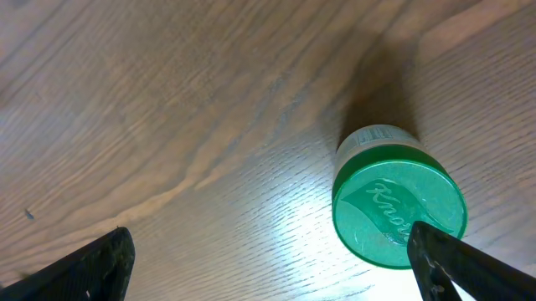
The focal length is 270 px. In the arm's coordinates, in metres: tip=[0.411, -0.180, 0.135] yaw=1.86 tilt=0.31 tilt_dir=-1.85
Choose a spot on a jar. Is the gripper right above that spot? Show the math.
Jar: at (398, 205)
Going straight down, the gripper lands at: (310, 147)
Gap right in the image ≈ 0.055 m
Gap up in the image ≈ -0.006 m
Image right, in the arm's axes = (cos(yaw), sin(yaw)) = (cos(1.86), sin(1.86)) = (-0.285, 0.958)
Image up, in the arm's axes = (-sin(yaw), cos(yaw)) = (-0.958, -0.285)
Move = gap right × image right + gap up × image up = 0.055 × (-0.285, 0.958) + (-0.006) × (-0.958, -0.285) = (-0.010, 0.054) m
New position = tip + move = (0.411, -0.180) + (-0.010, 0.054) = (0.401, -0.126) m
Length of the move = √((-0.010)² + 0.054²) = 0.055 m
Lined up (within 0.02 m)? 0.055 ≥ 0.02, so no
